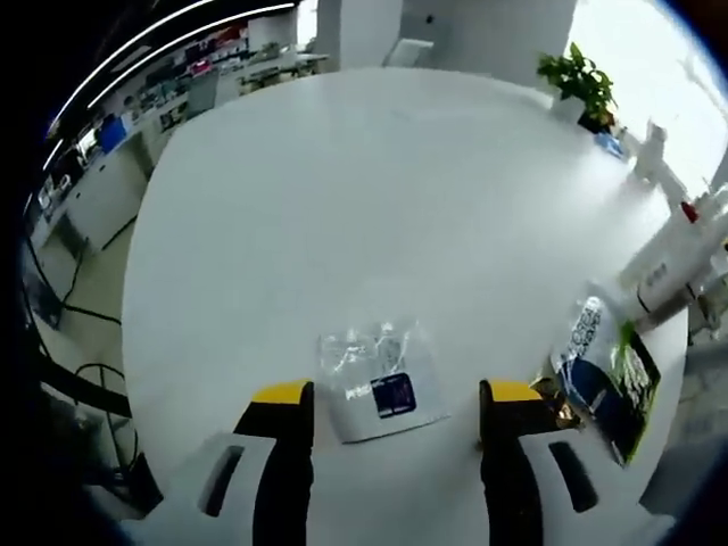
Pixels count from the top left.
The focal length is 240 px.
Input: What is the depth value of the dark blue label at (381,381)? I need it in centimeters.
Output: 12.3
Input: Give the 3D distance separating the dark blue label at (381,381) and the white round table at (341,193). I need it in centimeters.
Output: 15.8
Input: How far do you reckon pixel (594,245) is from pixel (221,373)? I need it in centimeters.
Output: 36.2
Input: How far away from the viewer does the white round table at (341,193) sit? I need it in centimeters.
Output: 20.3
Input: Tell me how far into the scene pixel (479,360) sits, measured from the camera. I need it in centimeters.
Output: 13.2
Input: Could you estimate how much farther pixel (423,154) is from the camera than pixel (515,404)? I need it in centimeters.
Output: 17.8
